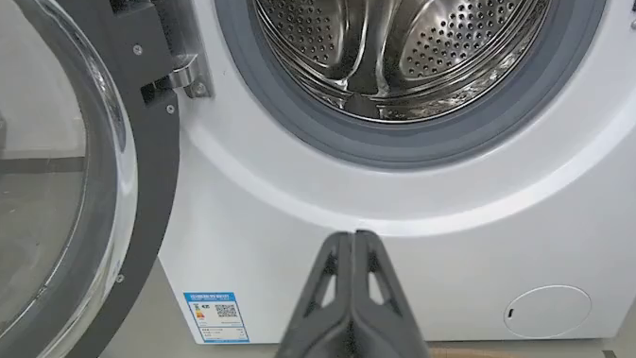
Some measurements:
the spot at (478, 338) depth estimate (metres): 0.62
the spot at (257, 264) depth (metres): 0.57
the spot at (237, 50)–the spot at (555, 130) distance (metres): 0.32
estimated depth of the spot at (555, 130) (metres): 0.45
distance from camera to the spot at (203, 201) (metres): 0.53
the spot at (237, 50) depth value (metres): 0.45
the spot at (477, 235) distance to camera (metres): 0.51
